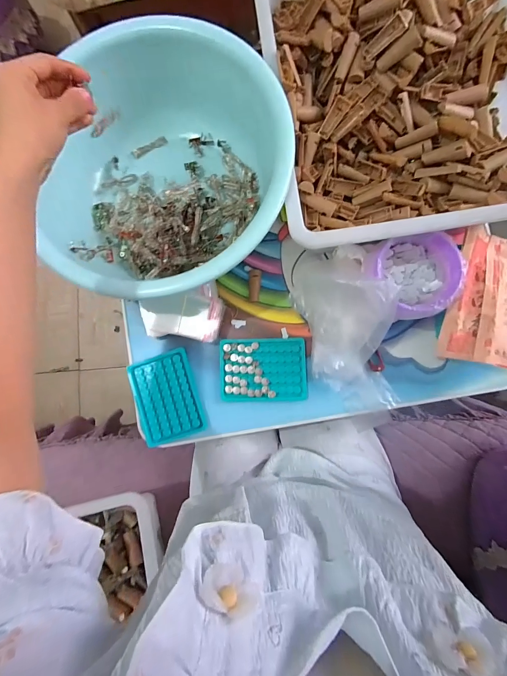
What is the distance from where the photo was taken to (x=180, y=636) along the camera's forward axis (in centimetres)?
17.2

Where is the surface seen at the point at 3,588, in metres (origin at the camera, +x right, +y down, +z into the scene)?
(-0.131, 0.131, 0.163)

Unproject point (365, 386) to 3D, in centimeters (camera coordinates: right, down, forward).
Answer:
(16.7, 7.3, 46.7)

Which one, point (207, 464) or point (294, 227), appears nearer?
point (294, 227)

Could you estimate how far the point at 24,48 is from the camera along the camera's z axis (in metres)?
1.014

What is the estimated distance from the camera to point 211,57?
402mm

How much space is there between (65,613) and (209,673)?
3.40 inches

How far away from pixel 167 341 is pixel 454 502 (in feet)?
1.724

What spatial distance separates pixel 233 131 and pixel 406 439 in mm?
594

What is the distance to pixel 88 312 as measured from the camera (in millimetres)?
1056

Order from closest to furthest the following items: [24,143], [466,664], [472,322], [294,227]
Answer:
[466,664], [24,143], [294,227], [472,322]

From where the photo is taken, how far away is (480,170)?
0.372m

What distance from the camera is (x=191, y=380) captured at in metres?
0.485

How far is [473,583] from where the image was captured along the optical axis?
0.455m

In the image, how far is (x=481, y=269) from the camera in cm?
42.5

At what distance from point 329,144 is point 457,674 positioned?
0.528 metres

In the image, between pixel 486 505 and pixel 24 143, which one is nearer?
pixel 24 143

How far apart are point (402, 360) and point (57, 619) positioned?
1.520ft

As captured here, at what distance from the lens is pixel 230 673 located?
0.179 meters

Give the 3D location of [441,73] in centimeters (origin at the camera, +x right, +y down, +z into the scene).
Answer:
(23.7, -33.3, 39.3)

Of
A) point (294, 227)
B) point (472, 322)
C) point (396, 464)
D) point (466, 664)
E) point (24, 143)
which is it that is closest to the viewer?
point (466, 664)

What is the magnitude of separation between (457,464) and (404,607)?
334mm

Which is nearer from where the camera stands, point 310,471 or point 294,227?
point 294,227
